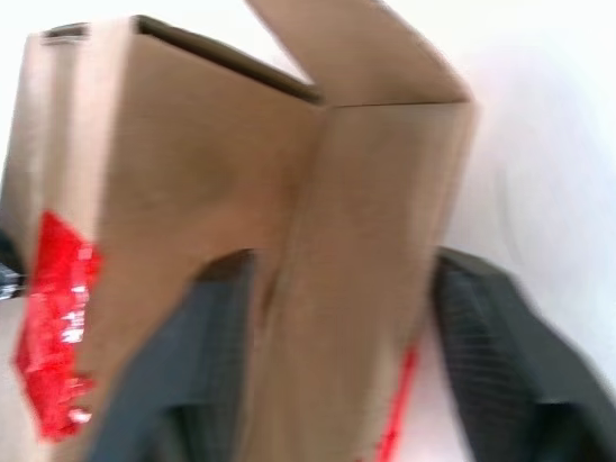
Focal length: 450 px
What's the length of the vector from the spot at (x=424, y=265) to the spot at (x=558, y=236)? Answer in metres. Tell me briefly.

Between the spot at (x=424, y=265) and the spot at (x=558, y=236), the distance is 0.032 m.

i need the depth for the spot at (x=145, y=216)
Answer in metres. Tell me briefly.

The camera is separated from the spot at (x=145, y=216) by 0.098 m.

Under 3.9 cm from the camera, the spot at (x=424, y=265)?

nope

